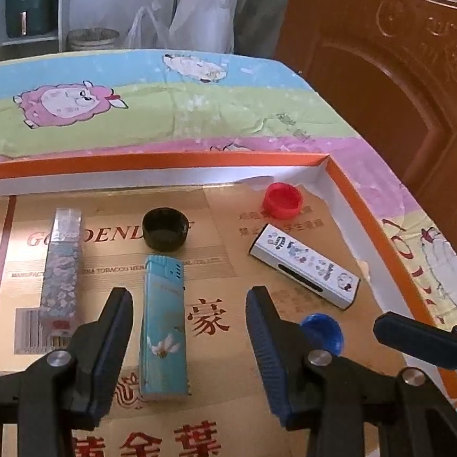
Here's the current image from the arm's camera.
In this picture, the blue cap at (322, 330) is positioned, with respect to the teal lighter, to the right.
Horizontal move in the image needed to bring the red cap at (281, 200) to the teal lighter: left.
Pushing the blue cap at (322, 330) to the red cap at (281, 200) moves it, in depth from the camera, farther
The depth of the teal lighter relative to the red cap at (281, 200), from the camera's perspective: closer.
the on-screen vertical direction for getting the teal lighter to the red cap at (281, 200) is up
